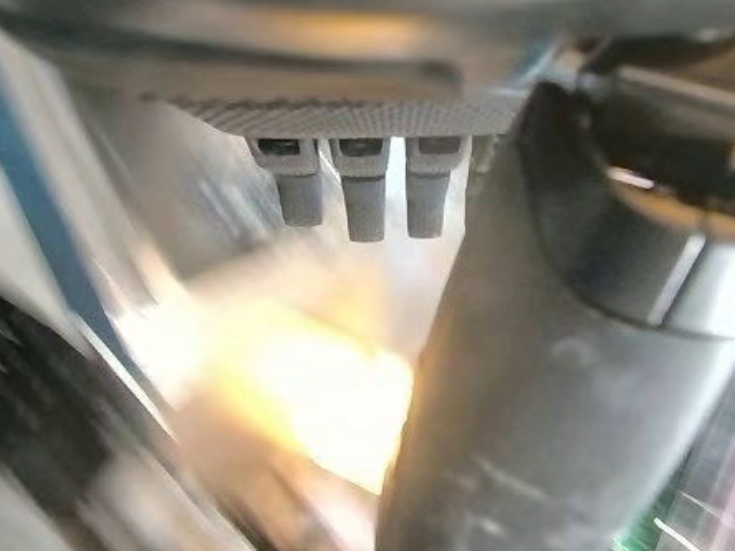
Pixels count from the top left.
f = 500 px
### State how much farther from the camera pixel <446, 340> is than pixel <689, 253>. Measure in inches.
1 in

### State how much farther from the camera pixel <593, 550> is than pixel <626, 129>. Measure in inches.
1 in

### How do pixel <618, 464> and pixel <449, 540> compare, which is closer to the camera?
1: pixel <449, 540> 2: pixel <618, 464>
2

